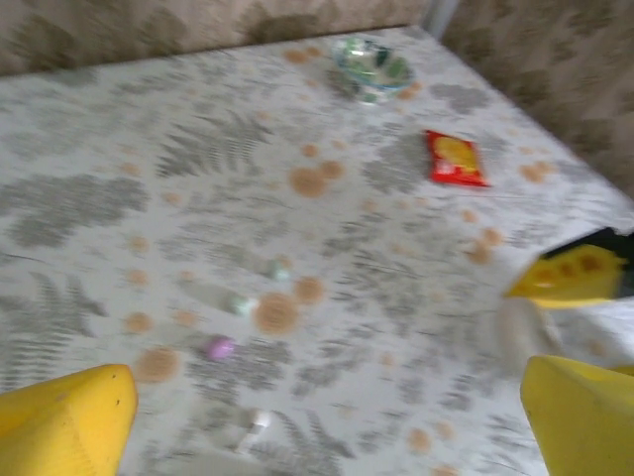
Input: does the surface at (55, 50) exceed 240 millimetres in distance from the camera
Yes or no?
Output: yes
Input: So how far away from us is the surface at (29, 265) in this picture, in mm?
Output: 323 millimetres
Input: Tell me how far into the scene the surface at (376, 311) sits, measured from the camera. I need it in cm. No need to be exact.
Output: 38 centimetres
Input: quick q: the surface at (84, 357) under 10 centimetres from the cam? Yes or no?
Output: no
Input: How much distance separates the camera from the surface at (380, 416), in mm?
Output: 326 millimetres
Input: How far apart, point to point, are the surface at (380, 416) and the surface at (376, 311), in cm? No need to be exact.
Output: 10 centimetres
